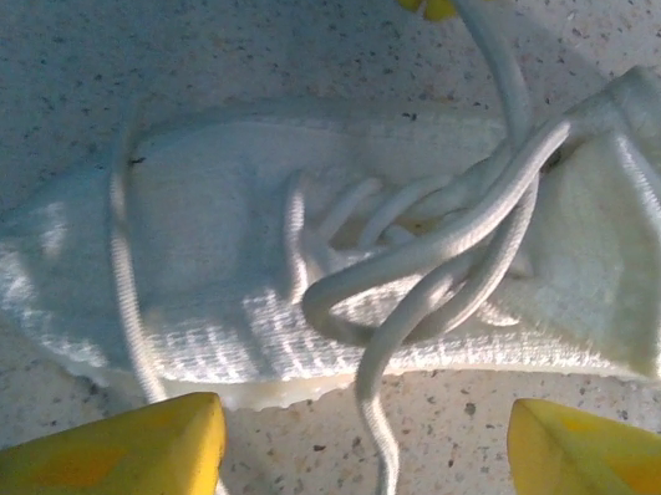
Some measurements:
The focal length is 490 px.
Q1. How far ahead along the tool axis is the sneaker from the TCP in metres? Return JSON.
A1. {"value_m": 0.005}

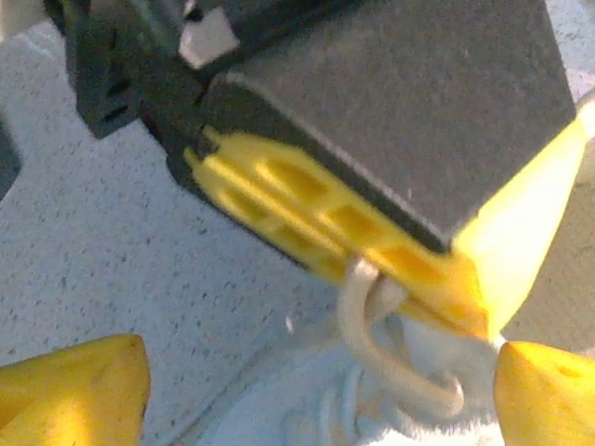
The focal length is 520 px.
Q2. How far ahead along the tool axis is the sneaker near column 385, row 413 from the TCP in metres? Return JSON.
A2. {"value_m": 0.027}

